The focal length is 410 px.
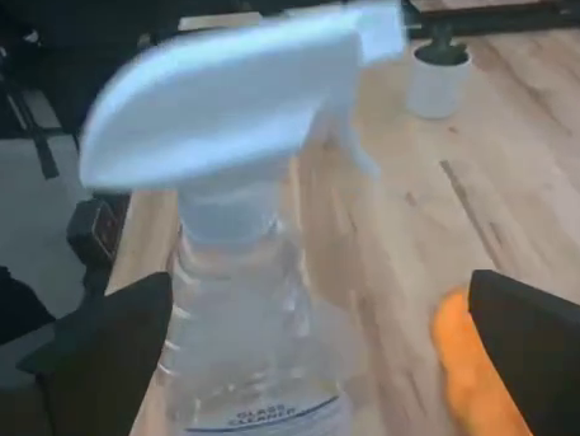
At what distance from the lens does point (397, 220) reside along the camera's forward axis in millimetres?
432

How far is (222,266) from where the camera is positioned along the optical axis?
14.9cm

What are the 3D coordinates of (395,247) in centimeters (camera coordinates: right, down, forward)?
(10.3, 2.9, 40.8)

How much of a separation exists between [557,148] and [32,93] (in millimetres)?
1853

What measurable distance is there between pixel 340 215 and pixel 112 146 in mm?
351

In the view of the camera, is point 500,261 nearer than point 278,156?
No

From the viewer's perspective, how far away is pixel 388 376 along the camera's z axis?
0.321m

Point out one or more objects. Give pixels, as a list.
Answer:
- clear spray bottle (243, 214)

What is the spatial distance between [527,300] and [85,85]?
0.823 metres

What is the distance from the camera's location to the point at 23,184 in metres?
1.571

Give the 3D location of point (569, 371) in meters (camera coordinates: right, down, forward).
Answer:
(0.051, 0.028, 0.076)

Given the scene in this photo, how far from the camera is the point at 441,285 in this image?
1.233ft

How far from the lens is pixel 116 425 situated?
7.8 centimetres

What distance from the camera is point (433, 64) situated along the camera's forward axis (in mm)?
517

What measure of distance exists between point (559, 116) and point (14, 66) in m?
0.867

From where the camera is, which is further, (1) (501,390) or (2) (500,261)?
(2) (500,261)

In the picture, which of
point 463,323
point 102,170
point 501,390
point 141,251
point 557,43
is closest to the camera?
point 102,170

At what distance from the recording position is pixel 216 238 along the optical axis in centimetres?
14.1
